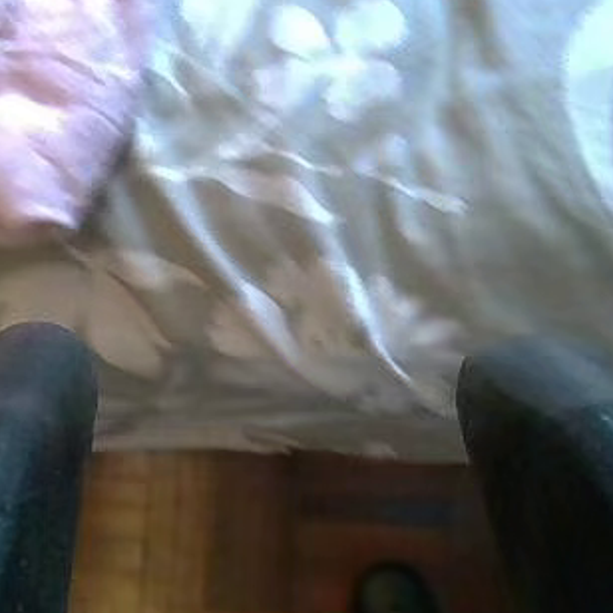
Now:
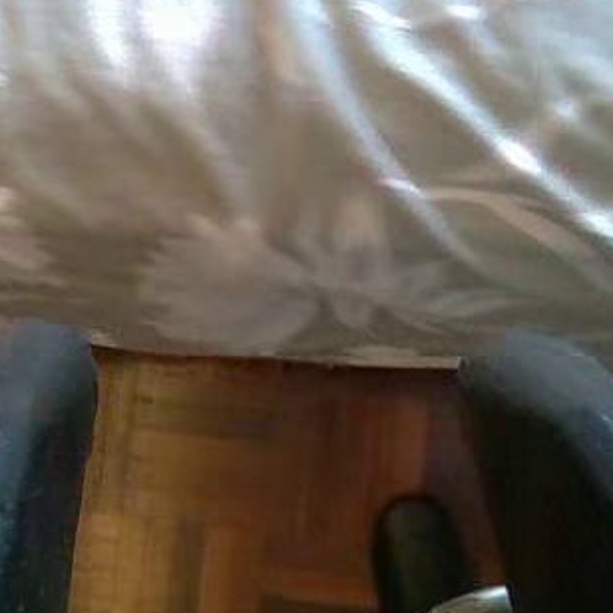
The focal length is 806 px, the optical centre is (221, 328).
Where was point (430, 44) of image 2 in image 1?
out of view
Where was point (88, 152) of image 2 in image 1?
[553, 279]
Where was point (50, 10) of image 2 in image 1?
[524, 132]
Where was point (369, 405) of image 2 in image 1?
hidden
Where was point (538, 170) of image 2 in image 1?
out of view
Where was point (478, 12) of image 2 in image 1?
out of view
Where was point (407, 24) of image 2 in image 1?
out of view
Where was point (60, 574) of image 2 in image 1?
on the gripper
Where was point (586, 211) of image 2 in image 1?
out of view
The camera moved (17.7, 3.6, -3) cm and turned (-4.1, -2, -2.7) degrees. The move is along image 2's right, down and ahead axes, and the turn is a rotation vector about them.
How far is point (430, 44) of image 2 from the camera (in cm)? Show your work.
Same point in image 1: out of view, so can't triangulate
Estimated depth ≈ 26.6 cm
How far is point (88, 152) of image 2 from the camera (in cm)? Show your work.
Same point in image 1: (553, 279)
Lens distortion: small
Without the rotation = (553, 279) rotated by (4.1, 2, 2.7) degrees = (592, 236)
Shift in x = 592 − 88 = 504 px
Pixels from centre = 592 − 221 = 371 px
Depth = (focal length × move right − pixels from centre × move ahead) / shift = (806 × 17.7 − 371 × (-3)) / 504 = (14266.2 − (-1113)) / 504 = 15379.2 / 504 = 30.5 cm
